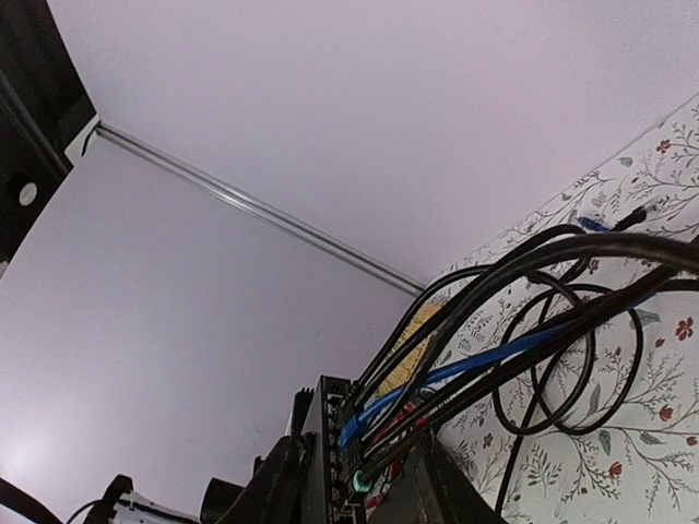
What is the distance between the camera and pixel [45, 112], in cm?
189.9
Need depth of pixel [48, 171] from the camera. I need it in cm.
193.6
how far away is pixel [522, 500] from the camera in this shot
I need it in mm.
254
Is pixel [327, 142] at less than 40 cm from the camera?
No
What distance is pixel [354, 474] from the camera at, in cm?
18.8
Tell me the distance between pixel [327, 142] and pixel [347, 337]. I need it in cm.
44.0
